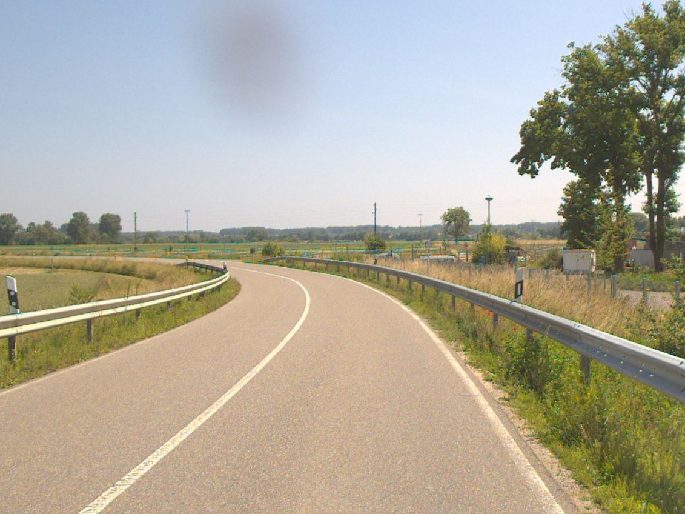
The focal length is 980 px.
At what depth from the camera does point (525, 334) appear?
15130 millimetres

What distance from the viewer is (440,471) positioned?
7074 mm

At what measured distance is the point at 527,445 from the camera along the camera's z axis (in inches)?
313

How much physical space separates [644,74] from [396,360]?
53844 mm

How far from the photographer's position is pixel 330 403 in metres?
10.6

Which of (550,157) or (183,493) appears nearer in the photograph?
(183,493)

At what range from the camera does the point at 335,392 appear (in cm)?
1149

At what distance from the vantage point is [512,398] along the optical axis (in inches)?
418

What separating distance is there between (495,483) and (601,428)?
6.11 ft

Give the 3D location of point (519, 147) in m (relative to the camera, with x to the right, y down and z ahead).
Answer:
(13.05, -7.68, 71.12)

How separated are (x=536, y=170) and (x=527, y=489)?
217 feet

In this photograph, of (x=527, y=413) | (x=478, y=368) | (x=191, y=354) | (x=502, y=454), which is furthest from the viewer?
(x=191, y=354)

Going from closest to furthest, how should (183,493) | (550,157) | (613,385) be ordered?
(183,493) → (613,385) → (550,157)

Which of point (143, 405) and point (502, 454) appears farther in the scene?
point (143, 405)

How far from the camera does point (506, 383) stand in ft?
39.4

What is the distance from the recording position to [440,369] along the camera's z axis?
532 inches

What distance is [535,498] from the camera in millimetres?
6213

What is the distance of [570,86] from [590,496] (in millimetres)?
68353

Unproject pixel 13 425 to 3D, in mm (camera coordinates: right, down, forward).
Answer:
(-3229, 1575, 9976)

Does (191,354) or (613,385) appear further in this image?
(191,354)

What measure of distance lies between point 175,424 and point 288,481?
9.27ft

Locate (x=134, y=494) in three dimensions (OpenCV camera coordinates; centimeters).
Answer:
(-138, 151, 670)

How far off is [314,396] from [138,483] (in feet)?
14.3
